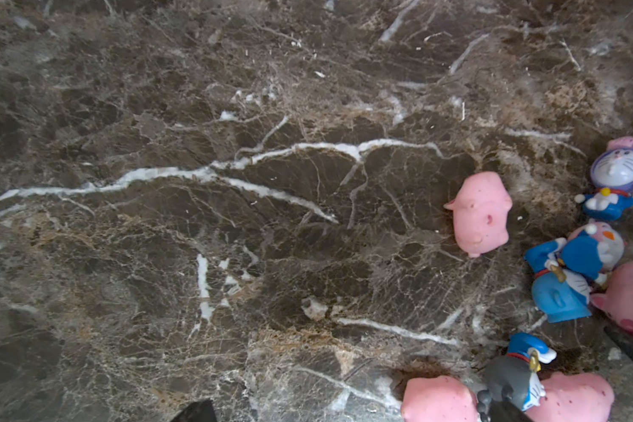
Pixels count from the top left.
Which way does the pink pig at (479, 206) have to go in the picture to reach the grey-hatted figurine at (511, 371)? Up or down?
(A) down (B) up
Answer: (A)
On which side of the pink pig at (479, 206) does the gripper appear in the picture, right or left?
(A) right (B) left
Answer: (B)
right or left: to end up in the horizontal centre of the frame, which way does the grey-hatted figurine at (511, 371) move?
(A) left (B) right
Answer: (A)
